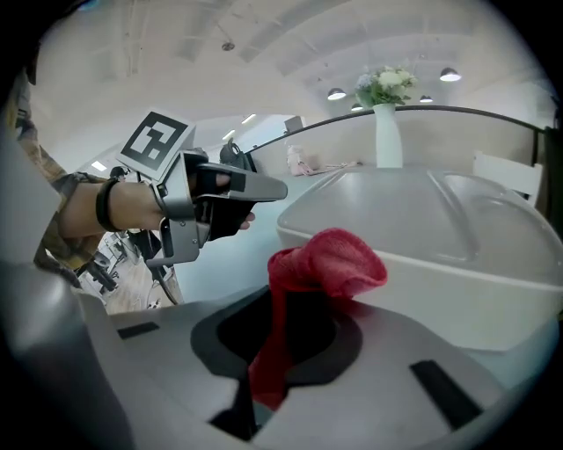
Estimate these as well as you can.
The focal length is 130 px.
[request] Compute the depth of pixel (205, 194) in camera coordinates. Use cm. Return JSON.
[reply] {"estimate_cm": 11.5}
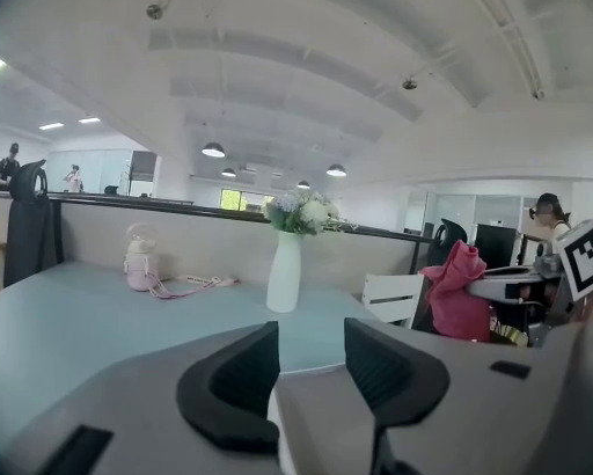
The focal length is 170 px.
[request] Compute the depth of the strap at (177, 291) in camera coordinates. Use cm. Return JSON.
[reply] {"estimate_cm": 48.7}
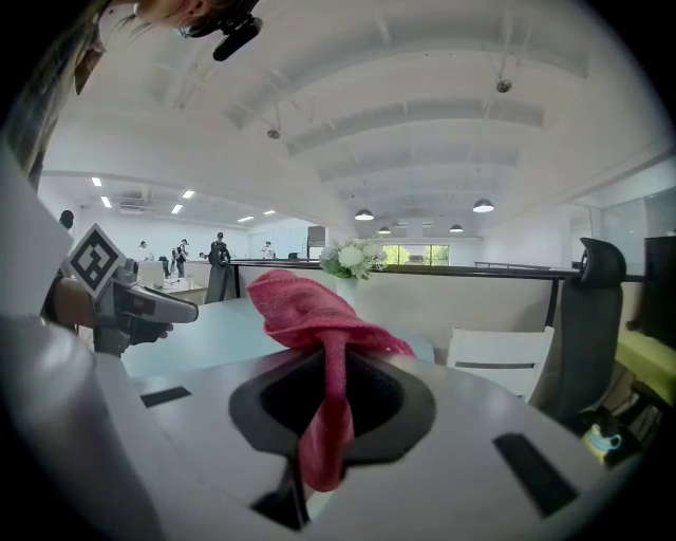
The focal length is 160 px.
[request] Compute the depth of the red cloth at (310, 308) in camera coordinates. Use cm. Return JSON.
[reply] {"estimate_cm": 11.0}
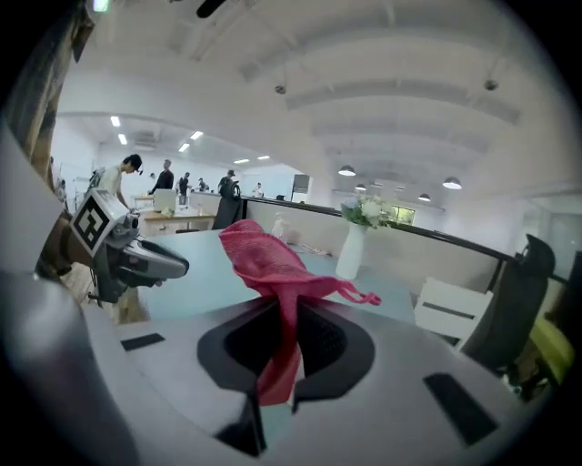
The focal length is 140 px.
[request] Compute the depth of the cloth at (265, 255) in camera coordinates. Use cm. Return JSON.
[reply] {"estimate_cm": 10.7}
